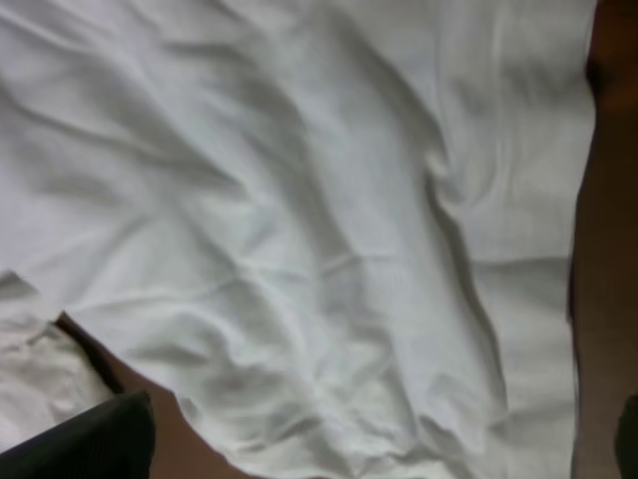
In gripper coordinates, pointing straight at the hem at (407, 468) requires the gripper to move down.
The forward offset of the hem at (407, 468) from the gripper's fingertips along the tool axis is 8 centimetres.
